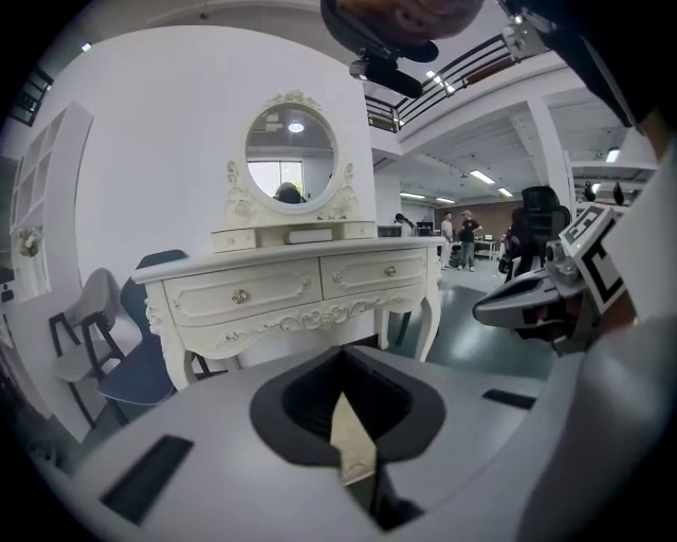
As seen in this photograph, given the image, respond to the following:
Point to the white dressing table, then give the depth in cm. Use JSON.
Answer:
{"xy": [308, 285], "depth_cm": 40.8}

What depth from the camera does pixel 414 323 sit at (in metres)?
1.297

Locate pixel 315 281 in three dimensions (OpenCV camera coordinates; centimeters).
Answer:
(-6.1, 2.7, 41.5)

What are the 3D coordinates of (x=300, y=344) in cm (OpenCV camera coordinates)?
(-22.4, 43.8, 88.1)

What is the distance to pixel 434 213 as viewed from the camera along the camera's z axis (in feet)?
15.672

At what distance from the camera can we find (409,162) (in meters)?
3.101

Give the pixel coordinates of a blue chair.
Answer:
(143, 360)

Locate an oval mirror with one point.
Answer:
[292, 159]

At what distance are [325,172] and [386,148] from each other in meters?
2.783

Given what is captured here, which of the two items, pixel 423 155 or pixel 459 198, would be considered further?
pixel 459 198

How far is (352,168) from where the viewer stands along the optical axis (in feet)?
2.591

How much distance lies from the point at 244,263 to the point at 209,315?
155 millimetres

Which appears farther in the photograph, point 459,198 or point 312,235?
point 459,198

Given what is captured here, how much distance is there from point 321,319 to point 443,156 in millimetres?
4400

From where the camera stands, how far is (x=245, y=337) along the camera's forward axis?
350mm

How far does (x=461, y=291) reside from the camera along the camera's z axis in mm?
1968

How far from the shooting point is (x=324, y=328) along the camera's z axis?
1.442ft

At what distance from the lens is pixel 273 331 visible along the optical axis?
38.2 cm

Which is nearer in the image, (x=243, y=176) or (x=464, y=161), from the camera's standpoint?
(x=243, y=176)

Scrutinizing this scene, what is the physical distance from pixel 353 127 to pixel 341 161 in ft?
0.914
